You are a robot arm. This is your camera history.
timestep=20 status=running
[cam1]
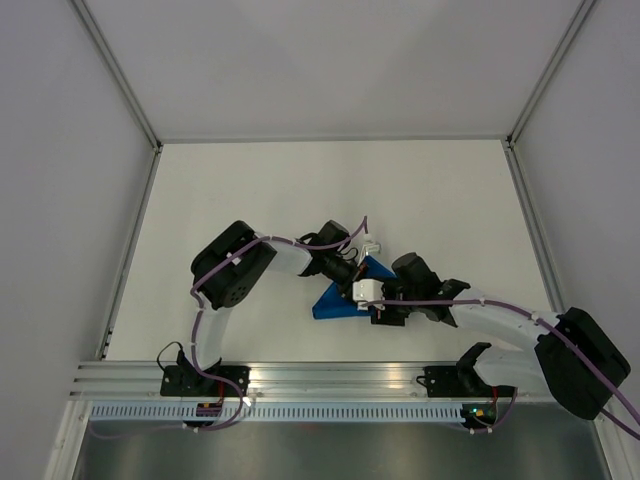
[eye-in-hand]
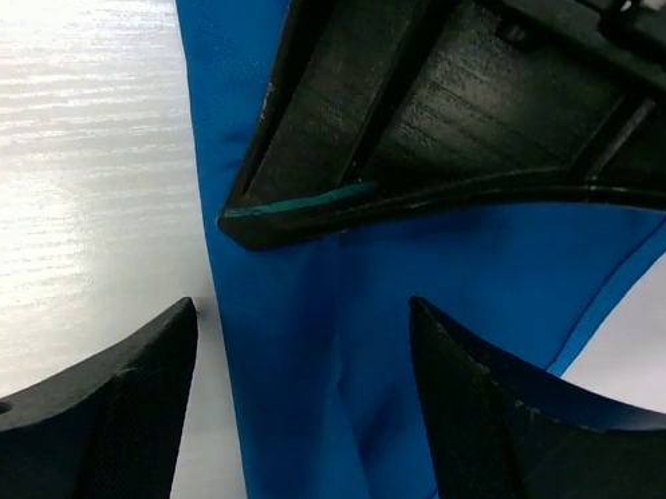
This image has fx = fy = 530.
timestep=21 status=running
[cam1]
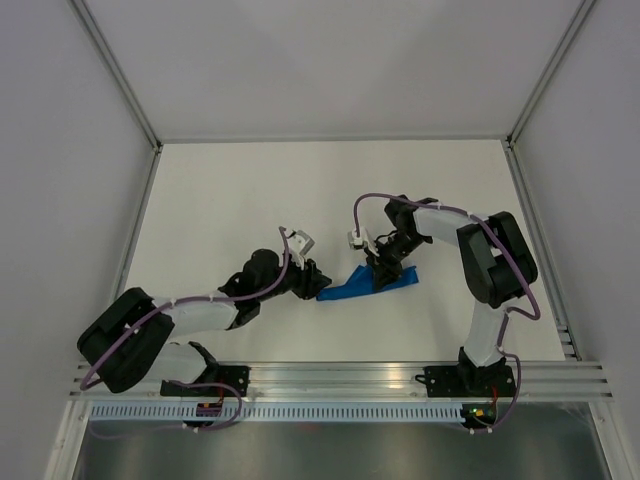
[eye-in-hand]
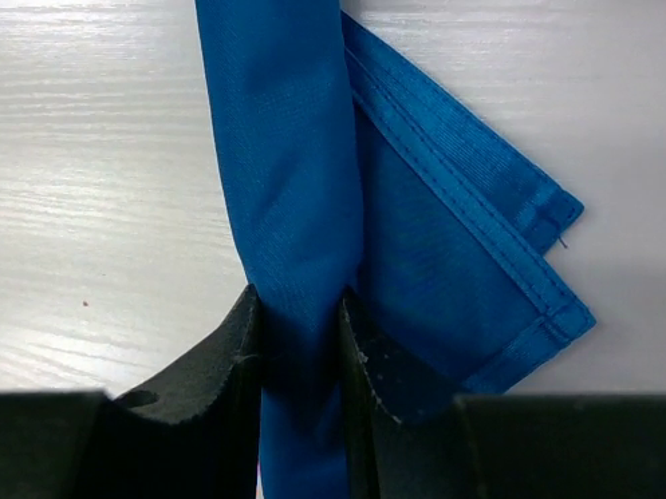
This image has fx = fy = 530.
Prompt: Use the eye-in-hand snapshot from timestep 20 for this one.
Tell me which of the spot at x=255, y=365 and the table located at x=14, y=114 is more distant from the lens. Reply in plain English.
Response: The spot at x=255, y=365 is the more distant one.

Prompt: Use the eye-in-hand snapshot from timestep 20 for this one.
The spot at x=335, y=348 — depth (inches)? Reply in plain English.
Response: Somewhere near 6.6 inches.

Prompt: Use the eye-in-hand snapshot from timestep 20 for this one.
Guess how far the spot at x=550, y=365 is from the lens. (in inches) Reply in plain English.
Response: Approximately 7.6 inches.

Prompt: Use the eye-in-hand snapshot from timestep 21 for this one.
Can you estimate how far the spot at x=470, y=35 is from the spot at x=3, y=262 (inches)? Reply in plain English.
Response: Around 7.5 inches.

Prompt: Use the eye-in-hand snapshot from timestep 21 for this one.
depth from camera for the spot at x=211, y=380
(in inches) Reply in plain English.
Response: The camera is 3.4 inches from the spot at x=211, y=380.

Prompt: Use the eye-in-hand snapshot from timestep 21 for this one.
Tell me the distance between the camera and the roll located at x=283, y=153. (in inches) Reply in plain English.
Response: That's 5.0 inches.

